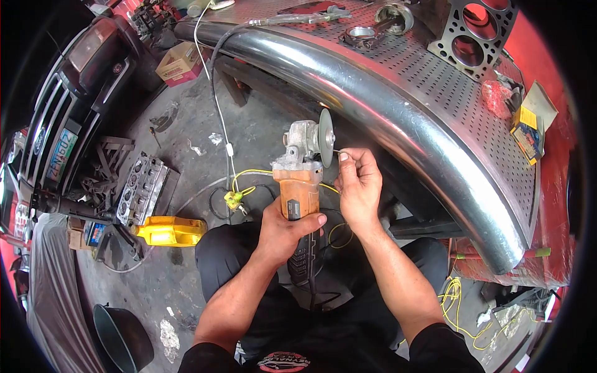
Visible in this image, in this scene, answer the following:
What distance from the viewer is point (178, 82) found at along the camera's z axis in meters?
1.152

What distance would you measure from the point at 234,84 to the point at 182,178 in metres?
0.611

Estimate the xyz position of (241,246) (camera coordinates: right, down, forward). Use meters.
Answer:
(-0.098, 0.103, 0.350)

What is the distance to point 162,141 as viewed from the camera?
1061 millimetres

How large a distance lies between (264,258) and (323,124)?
0.690ft

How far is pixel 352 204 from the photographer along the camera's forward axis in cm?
26.5

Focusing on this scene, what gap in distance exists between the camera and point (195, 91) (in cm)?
110.3

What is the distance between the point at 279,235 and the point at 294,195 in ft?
0.204

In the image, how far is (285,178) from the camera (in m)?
0.262

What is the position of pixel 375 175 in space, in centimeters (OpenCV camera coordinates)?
(12.2, -2.5, 26.1)

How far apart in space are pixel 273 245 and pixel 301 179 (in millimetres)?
104

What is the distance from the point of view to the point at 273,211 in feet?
0.985

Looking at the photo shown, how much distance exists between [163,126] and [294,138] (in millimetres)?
1281

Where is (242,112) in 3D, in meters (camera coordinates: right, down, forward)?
(-0.271, -0.441, 0.963)

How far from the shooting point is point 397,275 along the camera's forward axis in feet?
0.837

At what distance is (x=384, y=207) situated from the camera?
0.711 m

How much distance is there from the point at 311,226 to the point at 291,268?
11.4 centimetres

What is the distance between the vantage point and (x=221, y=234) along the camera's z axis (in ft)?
1.181
